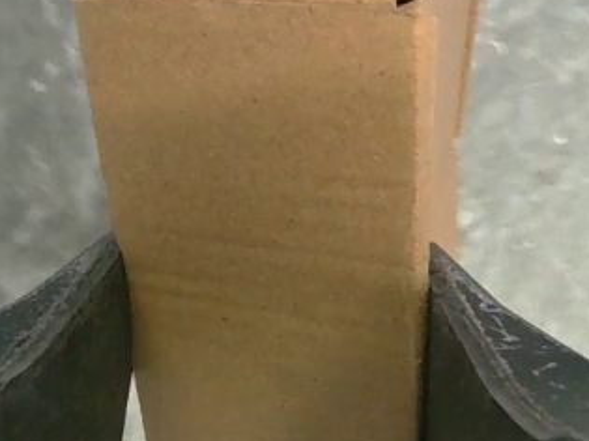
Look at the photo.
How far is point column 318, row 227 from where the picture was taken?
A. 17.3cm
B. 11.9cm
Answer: B.
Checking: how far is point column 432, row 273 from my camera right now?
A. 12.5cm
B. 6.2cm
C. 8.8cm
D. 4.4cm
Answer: A.
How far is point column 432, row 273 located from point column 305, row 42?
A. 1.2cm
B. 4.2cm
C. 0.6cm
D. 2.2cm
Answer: B.
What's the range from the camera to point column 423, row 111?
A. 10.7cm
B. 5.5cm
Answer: A.
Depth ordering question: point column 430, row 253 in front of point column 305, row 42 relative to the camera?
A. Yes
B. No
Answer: B.
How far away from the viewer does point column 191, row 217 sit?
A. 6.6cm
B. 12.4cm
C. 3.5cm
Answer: B.
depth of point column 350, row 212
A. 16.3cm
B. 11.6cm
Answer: B.
